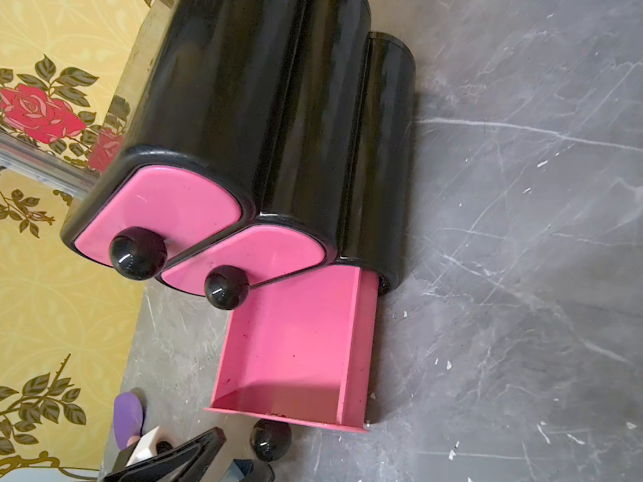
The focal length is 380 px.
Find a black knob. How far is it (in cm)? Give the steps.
Pixel: (138, 245)
Endpoints: (125, 276), (148, 230)
Size in pixels = √((148 − 125)² + (276 − 230)²) = 51 px
Physical size ≈ 2.9 cm
Depth = focal length × physical size / size in pixels = 380 × 2.9 / 51 = 21.6 cm
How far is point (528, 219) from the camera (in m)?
0.235
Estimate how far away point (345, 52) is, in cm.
26.6
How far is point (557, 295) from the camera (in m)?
0.210
